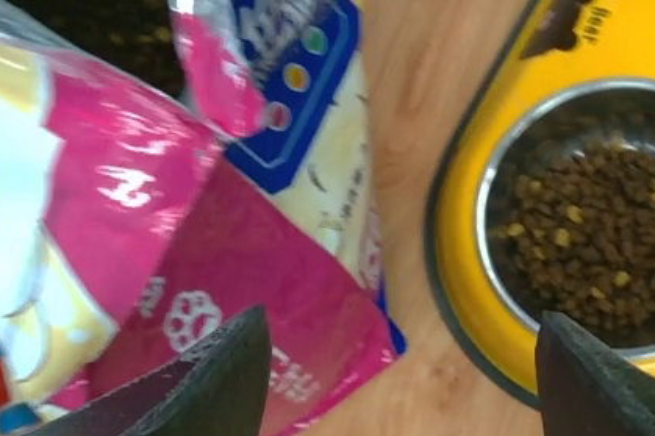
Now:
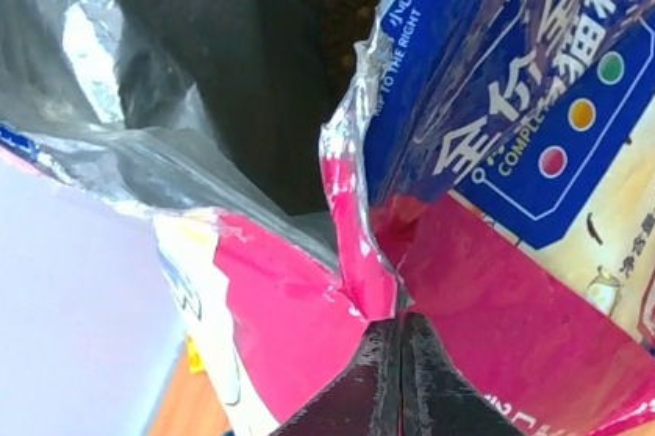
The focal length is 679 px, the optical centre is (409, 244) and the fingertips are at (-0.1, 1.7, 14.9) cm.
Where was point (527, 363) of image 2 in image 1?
[277, 306]
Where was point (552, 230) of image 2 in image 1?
[282, 177]
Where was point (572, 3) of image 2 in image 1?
out of view
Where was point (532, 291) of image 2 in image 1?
[271, 234]
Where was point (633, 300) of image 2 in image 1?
[354, 246]
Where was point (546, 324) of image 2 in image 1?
[287, 269]
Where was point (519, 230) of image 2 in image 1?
[255, 176]
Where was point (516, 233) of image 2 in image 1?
[253, 178]
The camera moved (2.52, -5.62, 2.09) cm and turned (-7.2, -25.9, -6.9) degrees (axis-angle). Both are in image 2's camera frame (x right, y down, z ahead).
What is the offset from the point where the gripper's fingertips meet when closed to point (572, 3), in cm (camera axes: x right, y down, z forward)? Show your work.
Same point in image 1: out of view, so can't triangulate
Depth by eye ≈ 19.8 cm
Right of the camera = (x - centre x) * depth / focal length = (572 - 409) * 19.8 / 679 = 4.8 cm
Down from the camera = (y - centre y) * depth / focal length = (3 - 244) * 19.8 / 679 = -7.0 cm
From the fingertips = (right, down, depth) - fingertips = (4.8, -7.0, 19.8) - (-0.1, 1.7, 14.9) = (4.9, -8.7, 4.9) cm
Would closing now pinch that exact spot? no
